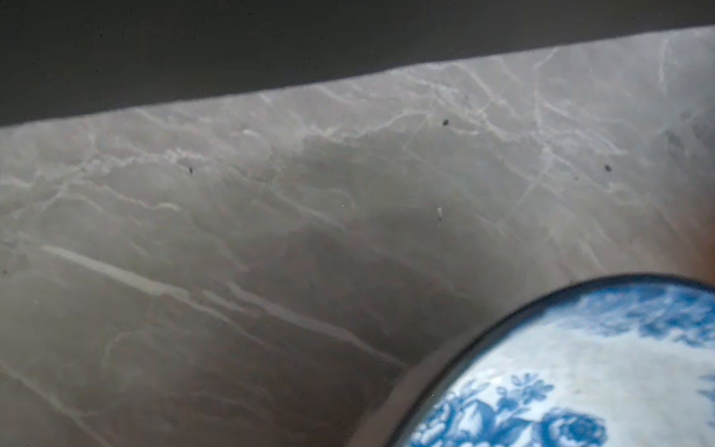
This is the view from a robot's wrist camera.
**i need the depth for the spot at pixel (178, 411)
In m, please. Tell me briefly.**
From where the picture was taken, the spot at pixel (178, 411) is about 0.116m away.

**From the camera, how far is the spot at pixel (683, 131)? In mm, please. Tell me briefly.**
In this image, the depth of the spot at pixel (683, 131) is roughly 197mm.

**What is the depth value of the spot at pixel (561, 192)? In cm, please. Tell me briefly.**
The distance between the lens and the spot at pixel (561, 192) is 17.3cm.

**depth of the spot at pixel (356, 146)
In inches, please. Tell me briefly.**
The depth of the spot at pixel (356, 146) is 5.7in.

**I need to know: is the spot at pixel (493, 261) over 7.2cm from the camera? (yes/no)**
yes

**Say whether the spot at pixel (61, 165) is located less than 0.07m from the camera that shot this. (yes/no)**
no

